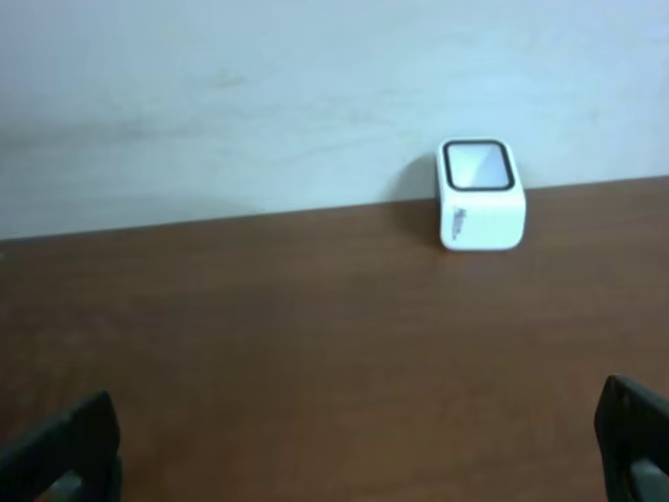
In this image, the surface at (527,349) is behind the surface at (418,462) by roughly 7.5 centimeters.
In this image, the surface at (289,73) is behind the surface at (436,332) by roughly 10.9 centimeters.
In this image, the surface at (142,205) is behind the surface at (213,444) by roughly 25.7 centimeters.
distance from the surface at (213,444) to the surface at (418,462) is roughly 14.6 centimeters
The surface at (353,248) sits 52.2 centimeters from the camera.
